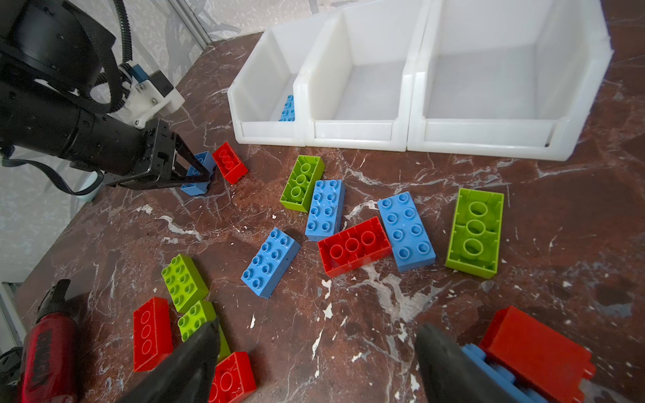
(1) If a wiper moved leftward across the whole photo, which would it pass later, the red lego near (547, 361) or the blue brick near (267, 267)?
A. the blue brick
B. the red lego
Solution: A. the blue brick
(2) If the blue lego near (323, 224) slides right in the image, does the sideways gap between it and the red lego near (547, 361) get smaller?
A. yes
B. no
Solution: A. yes
